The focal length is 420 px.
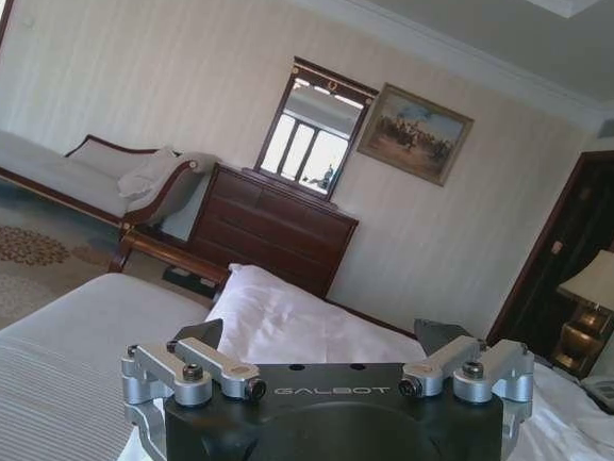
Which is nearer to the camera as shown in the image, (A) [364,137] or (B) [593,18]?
(B) [593,18]

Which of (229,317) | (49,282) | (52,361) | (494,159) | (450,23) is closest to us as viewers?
(52,361)

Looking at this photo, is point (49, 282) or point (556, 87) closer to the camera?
point (49, 282)

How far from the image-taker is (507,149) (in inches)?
139.27

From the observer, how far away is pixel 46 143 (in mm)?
3449

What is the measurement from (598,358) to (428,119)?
6.795ft

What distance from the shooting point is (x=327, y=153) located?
3503 mm

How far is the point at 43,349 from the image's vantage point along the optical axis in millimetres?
1011

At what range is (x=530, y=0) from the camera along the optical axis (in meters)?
2.469

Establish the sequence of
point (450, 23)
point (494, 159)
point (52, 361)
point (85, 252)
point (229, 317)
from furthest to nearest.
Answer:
point (494, 159)
point (450, 23)
point (85, 252)
point (229, 317)
point (52, 361)

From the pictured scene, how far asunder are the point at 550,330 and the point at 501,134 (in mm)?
1629

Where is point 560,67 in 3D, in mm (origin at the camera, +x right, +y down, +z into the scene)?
(1866, -1202, 3121)

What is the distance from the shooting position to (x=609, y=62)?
2.803 meters

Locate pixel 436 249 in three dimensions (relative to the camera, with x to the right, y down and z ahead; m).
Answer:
(1.121, 0.165, 3.662)

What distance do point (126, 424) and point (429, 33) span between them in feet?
11.293

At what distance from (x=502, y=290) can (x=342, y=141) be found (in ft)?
6.302

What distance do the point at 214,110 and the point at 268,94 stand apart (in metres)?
0.468

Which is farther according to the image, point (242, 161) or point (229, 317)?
point (242, 161)

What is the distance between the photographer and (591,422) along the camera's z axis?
57.35 inches

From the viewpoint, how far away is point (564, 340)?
246.7 cm

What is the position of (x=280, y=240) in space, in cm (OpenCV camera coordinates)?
(-20.3, 7.1, 316.4)

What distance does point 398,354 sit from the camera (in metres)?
1.474

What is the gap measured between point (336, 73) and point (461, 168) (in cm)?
130.4
